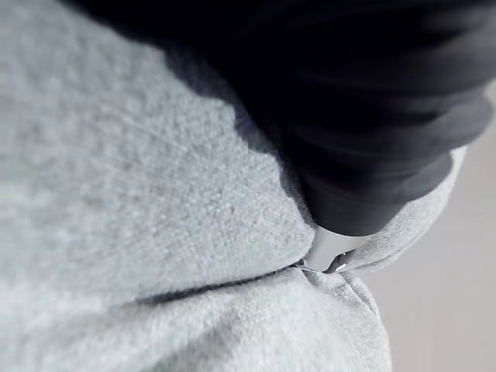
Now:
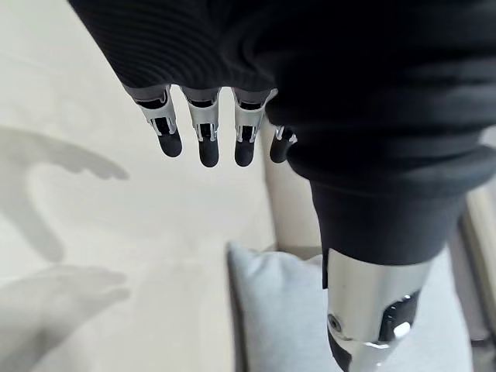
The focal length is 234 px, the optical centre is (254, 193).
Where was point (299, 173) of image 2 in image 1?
on the gripper
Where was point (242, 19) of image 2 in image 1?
on the gripper
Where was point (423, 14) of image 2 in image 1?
on the gripper
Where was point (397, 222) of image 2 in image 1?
on the gripper
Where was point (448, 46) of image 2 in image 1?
on the gripper
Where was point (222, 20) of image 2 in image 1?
on the gripper
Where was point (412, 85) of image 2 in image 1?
on the gripper
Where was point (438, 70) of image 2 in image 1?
on the gripper
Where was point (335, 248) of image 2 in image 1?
on the gripper
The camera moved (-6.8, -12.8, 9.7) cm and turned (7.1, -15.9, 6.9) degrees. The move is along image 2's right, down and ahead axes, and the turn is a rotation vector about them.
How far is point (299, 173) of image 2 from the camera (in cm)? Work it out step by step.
Match in image 1: it moves with the camera, so can't triangulate
Depth by eye ~ 6.9 cm
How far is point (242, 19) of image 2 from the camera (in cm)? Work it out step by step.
Match in image 1: it moves with the camera, so can't triangulate
Depth by eye ~ 5.4 cm
